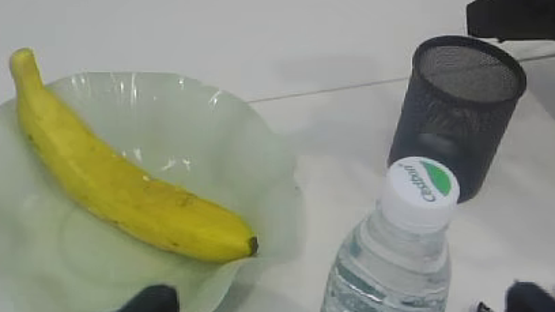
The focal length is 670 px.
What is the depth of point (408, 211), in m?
0.274
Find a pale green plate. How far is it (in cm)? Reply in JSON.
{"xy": [65, 266], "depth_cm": 42.8}
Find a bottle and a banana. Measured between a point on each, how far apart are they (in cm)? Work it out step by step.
Bottle: pixel (387, 292), depth ≈ 30.0 cm
Banana: pixel (147, 207), depth ≈ 42.9 cm
Offset in the image plane ≈ 14.5 cm
Depth offset = 42.9 − 30.0 = 12.9 cm
Total distance = √(offset in the image plane² + depth offset²) = √(14.5² + 12.9²) = 19.4 cm
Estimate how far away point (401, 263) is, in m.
0.295
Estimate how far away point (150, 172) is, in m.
0.491
